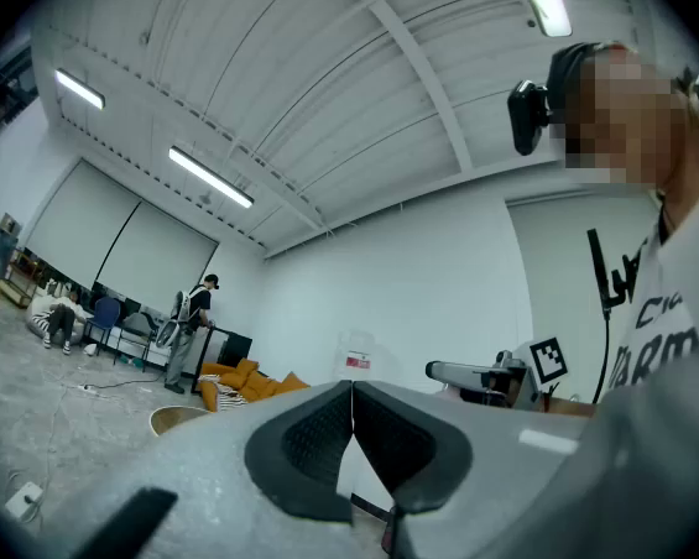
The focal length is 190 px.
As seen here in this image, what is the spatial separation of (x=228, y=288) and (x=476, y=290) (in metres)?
3.974

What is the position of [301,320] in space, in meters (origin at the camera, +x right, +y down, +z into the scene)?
(-0.605, 0.516, 2.255)

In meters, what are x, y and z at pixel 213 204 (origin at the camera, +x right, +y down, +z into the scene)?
(-2.445, -1.375, 2.835)

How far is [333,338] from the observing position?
178.1 cm

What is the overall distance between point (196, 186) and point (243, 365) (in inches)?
117.71

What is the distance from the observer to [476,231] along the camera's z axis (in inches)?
51.82

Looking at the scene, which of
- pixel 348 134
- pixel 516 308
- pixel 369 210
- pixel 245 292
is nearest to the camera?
pixel 516 308

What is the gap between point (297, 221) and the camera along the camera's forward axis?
291.9 cm

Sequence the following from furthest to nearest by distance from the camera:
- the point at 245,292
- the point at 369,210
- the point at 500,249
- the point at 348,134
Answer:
the point at 245,292, the point at 369,210, the point at 348,134, the point at 500,249

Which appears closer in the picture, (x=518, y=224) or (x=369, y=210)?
(x=518, y=224)

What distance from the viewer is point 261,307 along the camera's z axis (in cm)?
324.3

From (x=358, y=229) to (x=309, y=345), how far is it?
5.062ft

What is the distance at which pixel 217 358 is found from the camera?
2408mm

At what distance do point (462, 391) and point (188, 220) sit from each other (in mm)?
4341

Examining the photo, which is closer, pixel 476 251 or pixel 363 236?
pixel 476 251

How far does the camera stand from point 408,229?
1.816 metres

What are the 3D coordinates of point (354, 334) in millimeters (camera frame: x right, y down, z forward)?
(36, 402, 1322)

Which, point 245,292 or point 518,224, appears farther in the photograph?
point 245,292

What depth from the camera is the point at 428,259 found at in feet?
4.955

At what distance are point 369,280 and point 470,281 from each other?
930mm

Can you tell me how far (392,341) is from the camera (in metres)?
1.370

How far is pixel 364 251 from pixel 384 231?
0.313m

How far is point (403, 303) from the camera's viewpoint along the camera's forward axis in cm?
146.8
